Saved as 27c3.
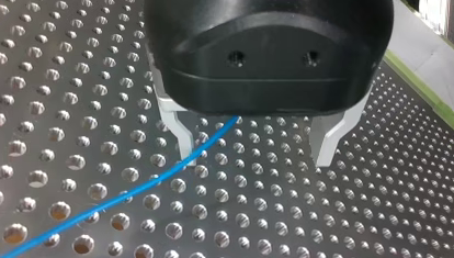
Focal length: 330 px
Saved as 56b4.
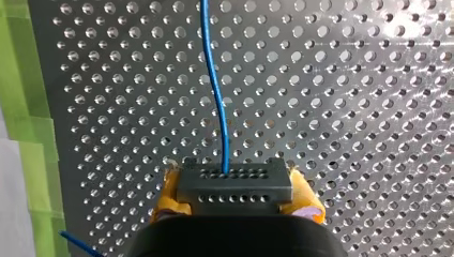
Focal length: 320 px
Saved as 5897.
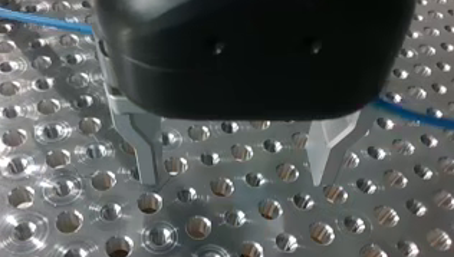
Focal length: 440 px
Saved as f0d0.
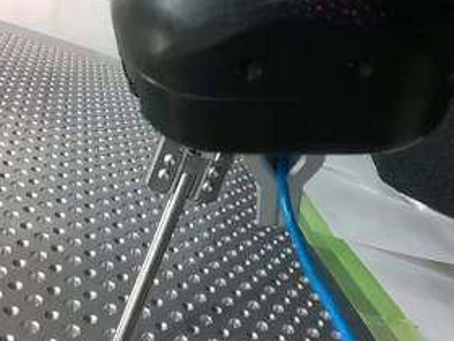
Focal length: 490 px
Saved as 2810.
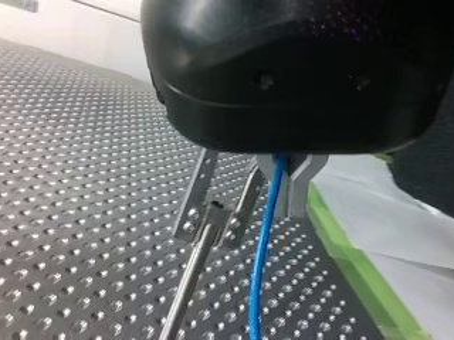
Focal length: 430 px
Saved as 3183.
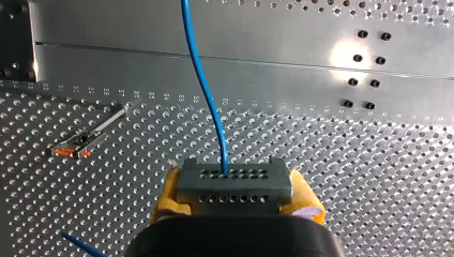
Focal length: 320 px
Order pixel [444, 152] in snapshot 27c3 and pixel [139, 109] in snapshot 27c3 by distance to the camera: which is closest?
pixel [139, 109] in snapshot 27c3
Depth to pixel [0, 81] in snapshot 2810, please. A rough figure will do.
0.56 m
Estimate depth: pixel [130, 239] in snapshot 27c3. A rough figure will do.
0.17 m
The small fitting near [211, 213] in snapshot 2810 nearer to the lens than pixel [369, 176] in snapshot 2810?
yes
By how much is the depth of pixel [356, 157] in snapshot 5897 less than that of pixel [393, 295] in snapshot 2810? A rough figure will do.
0.22 m
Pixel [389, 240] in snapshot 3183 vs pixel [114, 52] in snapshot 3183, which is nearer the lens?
pixel [114, 52] in snapshot 3183
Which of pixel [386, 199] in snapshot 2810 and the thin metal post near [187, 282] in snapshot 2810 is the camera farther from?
pixel [386, 199] in snapshot 2810
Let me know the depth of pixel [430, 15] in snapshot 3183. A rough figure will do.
0.41 m
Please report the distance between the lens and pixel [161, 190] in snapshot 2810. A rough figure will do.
0.44 m
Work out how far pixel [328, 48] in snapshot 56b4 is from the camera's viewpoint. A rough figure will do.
0.27 m
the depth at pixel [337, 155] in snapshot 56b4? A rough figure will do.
0.30 m
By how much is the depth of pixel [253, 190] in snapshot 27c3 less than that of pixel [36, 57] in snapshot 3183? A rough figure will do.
0.20 m
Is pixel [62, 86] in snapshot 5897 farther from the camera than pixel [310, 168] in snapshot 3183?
no
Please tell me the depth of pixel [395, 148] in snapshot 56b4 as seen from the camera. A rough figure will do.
0.29 m
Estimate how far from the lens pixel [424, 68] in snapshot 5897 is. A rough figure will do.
0.24 m
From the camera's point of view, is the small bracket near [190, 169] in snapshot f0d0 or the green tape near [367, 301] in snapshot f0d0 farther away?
the green tape
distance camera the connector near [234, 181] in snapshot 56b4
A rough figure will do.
0.12 m
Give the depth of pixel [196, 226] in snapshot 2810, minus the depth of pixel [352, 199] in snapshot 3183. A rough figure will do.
-0.30 m
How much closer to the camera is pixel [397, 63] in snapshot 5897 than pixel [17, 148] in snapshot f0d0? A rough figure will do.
0.18 m
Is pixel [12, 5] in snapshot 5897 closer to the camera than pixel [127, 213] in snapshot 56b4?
yes
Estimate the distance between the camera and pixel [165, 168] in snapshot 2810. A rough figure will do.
0.50 m
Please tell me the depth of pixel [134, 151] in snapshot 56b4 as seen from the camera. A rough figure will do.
0.32 m
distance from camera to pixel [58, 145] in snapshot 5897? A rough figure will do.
0.17 m
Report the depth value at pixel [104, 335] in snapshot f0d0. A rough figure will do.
0.26 m
